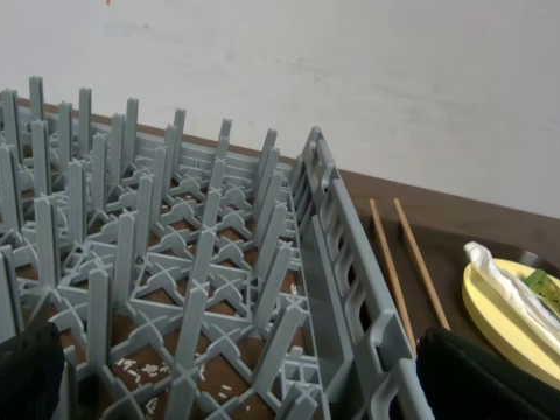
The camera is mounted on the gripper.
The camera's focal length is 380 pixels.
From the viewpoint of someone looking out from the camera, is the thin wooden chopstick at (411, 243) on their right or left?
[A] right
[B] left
[A] right

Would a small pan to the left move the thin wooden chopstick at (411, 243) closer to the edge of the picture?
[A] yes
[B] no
[A] yes

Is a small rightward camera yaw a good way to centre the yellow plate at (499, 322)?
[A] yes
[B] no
[A] yes

